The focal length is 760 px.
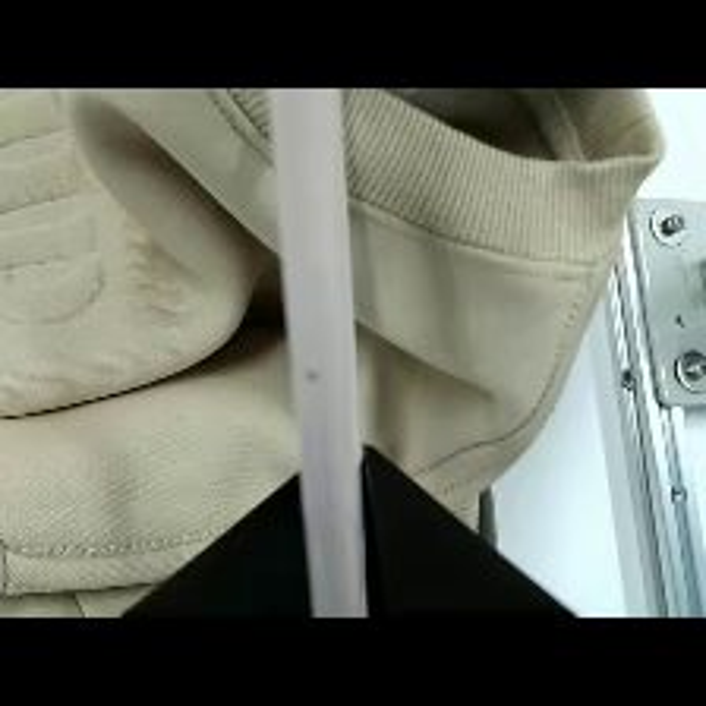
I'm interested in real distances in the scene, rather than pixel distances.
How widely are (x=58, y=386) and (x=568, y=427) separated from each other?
221 mm

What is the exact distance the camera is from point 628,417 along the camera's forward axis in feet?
1.144

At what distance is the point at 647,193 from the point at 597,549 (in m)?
0.175

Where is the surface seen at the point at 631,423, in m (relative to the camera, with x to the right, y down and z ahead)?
(0.139, 0.027, 0.348)

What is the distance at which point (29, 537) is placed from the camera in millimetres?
220

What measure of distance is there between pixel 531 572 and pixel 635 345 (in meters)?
0.115

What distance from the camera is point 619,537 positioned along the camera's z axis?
1.116 ft

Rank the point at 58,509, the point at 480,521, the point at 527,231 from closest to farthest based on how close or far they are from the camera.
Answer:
the point at 527,231, the point at 58,509, the point at 480,521

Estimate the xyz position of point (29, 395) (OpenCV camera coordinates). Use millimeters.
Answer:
(-95, 10, 241)

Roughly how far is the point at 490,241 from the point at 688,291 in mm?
240

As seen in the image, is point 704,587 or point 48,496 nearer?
point 48,496

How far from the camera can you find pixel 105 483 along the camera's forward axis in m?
0.225

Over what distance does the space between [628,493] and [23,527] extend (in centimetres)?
25.8

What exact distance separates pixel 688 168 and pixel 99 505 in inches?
13.07

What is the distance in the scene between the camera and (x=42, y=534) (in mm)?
221

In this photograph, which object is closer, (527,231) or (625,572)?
(527,231)

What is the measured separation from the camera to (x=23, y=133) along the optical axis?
28.6 centimetres

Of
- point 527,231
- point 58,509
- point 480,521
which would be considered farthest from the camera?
point 480,521

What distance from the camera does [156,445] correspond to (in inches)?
8.97

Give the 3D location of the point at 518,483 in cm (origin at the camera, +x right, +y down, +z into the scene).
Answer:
(8.3, 5.2, 33.1)

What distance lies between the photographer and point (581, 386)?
13.75 inches

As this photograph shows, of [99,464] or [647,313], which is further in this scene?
[647,313]

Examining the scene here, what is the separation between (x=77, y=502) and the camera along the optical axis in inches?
8.76
